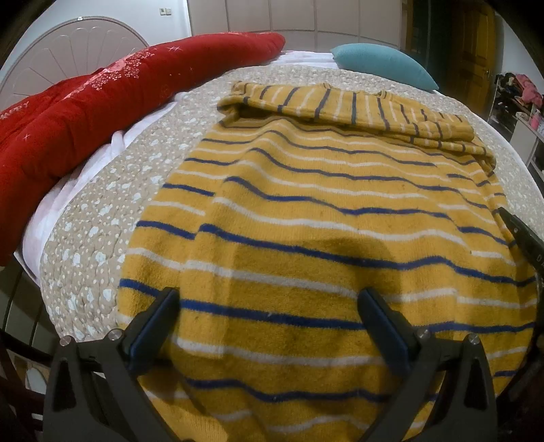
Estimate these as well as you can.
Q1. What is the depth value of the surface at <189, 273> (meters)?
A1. I'd say 0.099 m.

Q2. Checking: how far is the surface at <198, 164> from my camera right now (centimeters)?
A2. 17.3 cm.

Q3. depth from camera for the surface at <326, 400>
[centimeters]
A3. 7.1 cm from the camera.

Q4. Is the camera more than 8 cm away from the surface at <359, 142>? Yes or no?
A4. yes

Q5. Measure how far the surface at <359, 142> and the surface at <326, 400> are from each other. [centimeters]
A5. My estimate is 22.0 cm.

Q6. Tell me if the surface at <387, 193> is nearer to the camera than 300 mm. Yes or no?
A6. yes

